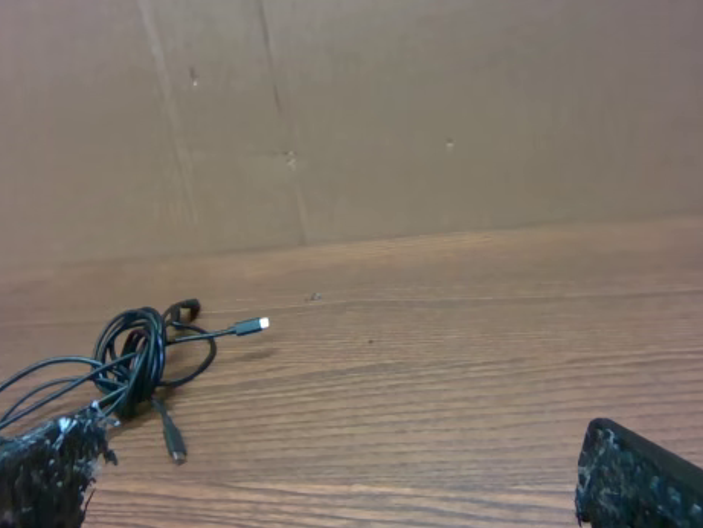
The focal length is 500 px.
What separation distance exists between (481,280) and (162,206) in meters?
0.43

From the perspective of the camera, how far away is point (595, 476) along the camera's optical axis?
91mm

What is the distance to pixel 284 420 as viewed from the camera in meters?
0.37

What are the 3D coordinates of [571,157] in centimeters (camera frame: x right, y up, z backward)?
(25.3, 12.3, -57.3)

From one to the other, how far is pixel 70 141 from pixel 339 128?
1.183 feet

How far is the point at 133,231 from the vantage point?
688mm

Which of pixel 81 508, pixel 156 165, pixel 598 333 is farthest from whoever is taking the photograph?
pixel 156 165

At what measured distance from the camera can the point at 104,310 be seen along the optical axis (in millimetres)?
573

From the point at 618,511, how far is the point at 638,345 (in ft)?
1.16

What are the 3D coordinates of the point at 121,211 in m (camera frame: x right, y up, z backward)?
(-0.320, 0.073, -0.677)

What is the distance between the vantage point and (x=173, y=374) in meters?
0.44

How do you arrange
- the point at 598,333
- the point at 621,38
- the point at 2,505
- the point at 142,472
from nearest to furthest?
1. the point at 2,505
2. the point at 142,472
3. the point at 598,333
4. the point at 621,38

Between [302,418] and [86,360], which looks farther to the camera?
[86,360]

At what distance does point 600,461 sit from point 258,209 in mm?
595

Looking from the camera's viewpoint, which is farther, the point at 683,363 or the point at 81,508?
the point at 683,363

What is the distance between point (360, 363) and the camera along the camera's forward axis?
416 mm

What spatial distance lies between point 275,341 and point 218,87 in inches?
12.70

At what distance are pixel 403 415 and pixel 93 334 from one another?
358 millimetres

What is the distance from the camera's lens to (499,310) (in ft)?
1.50

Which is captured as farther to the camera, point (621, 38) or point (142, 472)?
point (621, 38)

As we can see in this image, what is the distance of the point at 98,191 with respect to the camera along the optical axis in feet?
2.19

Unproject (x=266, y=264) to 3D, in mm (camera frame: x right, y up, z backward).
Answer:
(-108, -1, -623)

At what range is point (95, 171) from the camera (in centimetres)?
65.6
